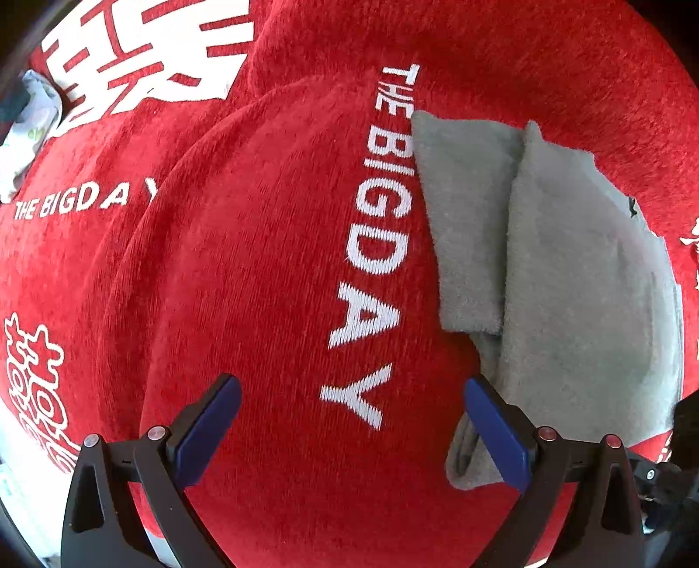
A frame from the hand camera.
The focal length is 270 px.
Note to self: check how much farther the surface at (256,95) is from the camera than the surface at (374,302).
0.06 m
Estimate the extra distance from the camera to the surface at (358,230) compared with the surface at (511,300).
0.03 m
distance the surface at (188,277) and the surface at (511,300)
0.20 m
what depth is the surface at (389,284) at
0.15 m
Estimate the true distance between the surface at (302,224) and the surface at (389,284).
0.06 m
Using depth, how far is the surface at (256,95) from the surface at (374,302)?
0.25 m
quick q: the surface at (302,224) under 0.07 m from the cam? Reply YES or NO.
NO
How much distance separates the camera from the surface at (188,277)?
0.16 m
